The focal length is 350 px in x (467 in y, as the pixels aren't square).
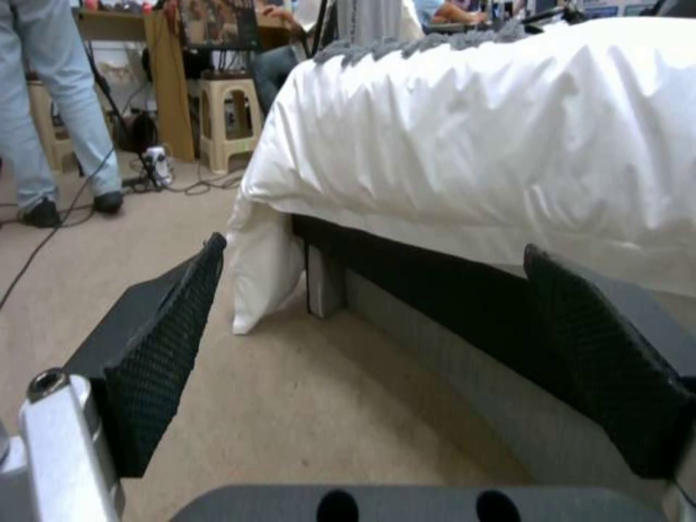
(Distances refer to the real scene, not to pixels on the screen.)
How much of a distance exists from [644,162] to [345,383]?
2.025 feet

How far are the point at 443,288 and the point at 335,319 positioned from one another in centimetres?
44.1

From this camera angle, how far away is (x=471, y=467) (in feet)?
2.072

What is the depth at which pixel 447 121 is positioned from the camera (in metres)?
0.483

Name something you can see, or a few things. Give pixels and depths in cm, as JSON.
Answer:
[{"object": "bed", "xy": [470, 144], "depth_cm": 45.9}]

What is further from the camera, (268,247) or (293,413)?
(268,247)

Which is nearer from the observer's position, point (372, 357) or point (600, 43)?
point (600, 43)

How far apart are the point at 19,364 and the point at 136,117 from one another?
2.083m

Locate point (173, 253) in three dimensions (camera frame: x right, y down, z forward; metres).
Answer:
(-0.675, -0.026, 1.330)

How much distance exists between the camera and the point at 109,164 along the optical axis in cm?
164.3

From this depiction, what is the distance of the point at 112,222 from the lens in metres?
1.580

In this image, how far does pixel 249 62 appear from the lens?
2244mm

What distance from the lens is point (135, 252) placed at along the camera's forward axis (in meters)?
1.342

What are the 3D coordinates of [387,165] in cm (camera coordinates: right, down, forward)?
(5.7, -11.7, 57.2)

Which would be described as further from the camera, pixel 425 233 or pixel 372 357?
pixel 372 357

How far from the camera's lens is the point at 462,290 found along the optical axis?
58.0 cm

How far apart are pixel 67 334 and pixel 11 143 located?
34.91 inches

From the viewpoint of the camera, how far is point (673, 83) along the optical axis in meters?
0.316
